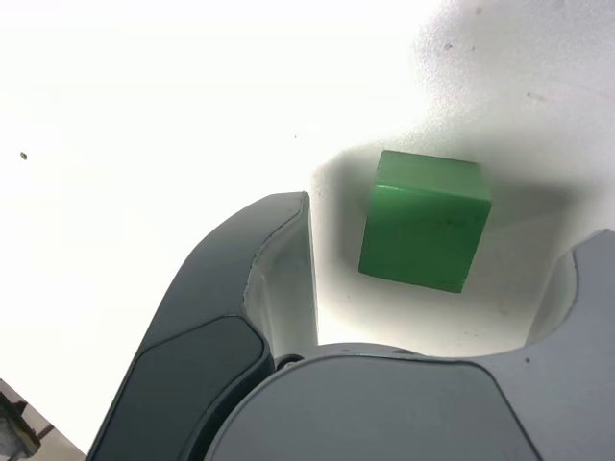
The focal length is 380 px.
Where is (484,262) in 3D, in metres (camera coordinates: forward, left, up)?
(0.175, -0.085, -0.015)

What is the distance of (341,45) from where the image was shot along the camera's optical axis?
14.8cm

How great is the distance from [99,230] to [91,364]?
5.79 inches

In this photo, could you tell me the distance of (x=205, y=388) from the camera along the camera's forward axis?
0.207 ft

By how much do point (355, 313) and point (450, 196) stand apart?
0.343 feet

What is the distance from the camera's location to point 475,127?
14.9 centimetres

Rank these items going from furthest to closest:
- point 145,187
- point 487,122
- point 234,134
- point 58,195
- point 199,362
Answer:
point 58,195 > point 145,187 > point 234,134 > point 487,122 > point 199,362

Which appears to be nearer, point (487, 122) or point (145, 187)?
point (487, 122)

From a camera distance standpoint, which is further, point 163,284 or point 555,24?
point 163,284

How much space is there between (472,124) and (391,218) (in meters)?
0.05

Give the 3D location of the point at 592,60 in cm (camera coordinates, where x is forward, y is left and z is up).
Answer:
(12.9, -10.0, 5.9)

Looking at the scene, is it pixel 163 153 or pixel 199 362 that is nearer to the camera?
pixel 199 362

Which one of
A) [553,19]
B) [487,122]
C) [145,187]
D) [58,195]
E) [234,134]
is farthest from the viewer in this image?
[58,195]

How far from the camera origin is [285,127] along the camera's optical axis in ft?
0.56

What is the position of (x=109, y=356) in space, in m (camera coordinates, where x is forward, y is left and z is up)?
(0.301, 0.158, -0.102)

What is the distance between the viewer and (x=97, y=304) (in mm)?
272

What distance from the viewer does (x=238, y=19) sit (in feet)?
0.50

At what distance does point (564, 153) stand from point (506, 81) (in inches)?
1.45

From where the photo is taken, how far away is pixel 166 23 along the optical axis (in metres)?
0.16

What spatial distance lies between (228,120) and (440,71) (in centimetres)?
9.4

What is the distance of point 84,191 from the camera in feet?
0.73

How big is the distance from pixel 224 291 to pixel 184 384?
22 millimetres

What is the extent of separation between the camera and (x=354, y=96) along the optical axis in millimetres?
155
